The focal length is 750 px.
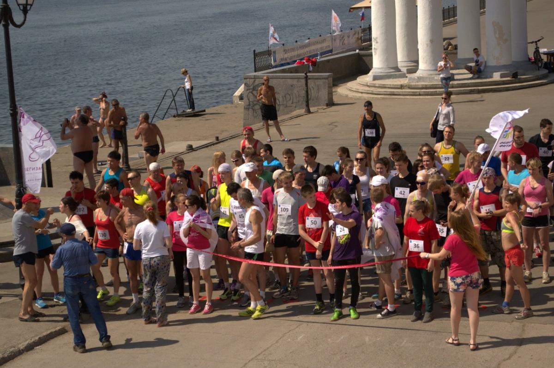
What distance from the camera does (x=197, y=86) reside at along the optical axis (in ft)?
197

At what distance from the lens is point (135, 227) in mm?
10320

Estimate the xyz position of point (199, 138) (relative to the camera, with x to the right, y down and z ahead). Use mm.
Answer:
(-2751, -1610, 26625)

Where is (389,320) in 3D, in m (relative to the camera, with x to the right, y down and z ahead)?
(1.38, 1.67, 9.15)

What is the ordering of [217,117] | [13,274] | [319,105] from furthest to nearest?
[217,117], [319,105], [13,274]

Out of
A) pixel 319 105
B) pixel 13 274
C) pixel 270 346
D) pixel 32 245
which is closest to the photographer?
pixel 270 346

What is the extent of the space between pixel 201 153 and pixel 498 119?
38.6ft

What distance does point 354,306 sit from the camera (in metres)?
9.37

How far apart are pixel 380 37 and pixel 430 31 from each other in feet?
6.94

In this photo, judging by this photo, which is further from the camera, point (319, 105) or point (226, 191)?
point (319, 105)

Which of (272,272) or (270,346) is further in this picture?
(272,272)

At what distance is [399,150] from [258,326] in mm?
3688

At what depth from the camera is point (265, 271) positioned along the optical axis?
33.5 feet

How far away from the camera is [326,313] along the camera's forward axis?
9633 millimetres

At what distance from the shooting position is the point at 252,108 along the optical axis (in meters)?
27.8

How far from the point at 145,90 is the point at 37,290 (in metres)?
51.7

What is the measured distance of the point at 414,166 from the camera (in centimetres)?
1135

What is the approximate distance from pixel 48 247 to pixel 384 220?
15.6 feet

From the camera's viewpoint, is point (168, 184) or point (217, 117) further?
point (217, 117)

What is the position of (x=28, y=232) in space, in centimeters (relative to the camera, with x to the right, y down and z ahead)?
(-334, 65, 1007)

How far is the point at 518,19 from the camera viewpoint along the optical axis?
91.0 ft

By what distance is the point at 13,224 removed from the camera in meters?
10.0

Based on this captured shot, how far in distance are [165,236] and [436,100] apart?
1738 centimetres
